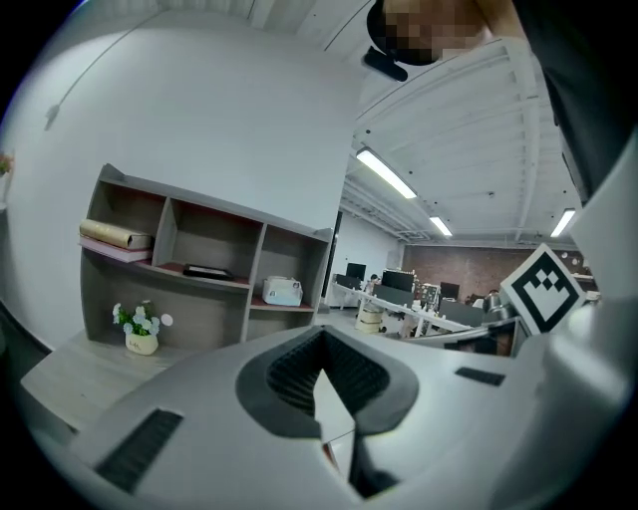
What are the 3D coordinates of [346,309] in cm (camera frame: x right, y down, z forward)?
(71.7, 156.9, 417.6)

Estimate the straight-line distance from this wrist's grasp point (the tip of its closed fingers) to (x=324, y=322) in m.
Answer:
3.12

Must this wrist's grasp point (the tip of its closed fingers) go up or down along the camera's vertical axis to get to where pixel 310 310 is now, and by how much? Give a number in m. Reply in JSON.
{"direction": "down", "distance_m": 0.153}

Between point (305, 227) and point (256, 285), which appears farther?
point (305, 227)

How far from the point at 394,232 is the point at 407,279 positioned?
9.944 feet

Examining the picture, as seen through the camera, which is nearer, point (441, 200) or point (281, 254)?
point (281, 254)

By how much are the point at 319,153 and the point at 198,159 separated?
0.53 m

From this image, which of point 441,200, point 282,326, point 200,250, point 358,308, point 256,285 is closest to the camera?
point 200,250

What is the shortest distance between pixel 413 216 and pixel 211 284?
4.56 metres

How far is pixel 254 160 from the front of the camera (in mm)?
505

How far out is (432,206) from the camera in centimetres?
299.3

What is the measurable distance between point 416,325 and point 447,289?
2489 mm

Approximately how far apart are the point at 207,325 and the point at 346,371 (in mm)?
614

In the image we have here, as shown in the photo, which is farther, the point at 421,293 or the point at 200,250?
the point at 421,293

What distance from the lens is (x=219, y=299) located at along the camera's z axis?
1.575 ft

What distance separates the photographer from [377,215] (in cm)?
422.2

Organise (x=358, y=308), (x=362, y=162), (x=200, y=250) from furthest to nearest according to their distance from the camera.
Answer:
(x=358, y=308)
(x=362, y=162)
(x=200, y=250)

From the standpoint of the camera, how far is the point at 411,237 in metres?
5.09

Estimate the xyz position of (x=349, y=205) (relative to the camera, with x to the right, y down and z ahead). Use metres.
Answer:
(0.740, -1.325, 3.853)

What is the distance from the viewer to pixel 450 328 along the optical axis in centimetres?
141.5

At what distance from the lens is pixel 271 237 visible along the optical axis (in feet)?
1.86

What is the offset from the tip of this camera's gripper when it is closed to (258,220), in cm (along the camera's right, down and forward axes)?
(-19.9, -15.9, 32.1)

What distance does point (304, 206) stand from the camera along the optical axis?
0.64 metres

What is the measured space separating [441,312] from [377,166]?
2.08 metres

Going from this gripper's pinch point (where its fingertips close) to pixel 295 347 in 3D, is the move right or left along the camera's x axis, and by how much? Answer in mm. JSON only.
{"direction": "left", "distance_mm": 23}

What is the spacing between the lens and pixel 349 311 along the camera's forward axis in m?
4.07

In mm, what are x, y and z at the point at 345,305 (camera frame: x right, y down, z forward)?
(684, 1443, 4167)
